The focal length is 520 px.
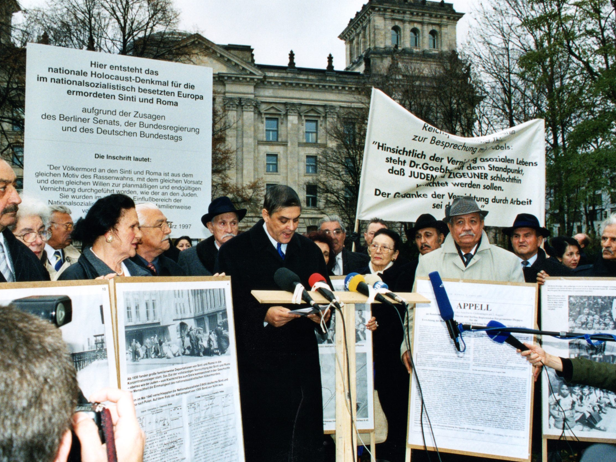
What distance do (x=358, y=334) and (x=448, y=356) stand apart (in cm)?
103

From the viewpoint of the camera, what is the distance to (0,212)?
2.91 metres

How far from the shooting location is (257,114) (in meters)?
50.8

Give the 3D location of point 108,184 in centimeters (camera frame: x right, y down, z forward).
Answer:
(-184, -43, 489)

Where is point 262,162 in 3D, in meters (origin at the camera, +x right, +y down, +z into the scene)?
(-4.34, -6.61, 50.26)

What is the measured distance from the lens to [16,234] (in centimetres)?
441

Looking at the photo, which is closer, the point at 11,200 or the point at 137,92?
the point at 11,200

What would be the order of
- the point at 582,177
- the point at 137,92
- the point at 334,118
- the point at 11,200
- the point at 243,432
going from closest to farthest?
1. the point at 11,200
2. the point at 243,432
3. the point at 137,92
4. the point at 582,177
5. the point at 334,118

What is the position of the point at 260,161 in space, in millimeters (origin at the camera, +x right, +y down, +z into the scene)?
(-4564, -6620, 50109)

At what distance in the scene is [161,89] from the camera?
518cm

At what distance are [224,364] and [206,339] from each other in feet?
0.67

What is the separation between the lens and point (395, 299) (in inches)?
98.4

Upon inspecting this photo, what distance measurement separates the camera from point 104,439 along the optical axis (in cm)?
137

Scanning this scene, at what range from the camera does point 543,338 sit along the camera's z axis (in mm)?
3939

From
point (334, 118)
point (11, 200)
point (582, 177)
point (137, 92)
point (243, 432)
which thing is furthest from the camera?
point (334, 118)

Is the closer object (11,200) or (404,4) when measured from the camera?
(11,200)

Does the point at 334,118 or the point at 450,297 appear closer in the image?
the point at 450,297

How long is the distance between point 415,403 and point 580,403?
1296 mm

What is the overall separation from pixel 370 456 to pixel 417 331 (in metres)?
1.75

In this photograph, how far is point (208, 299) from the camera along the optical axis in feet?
10.6

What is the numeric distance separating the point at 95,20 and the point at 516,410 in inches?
887

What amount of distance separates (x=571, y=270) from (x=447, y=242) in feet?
5.24

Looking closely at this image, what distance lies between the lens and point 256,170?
49928mm
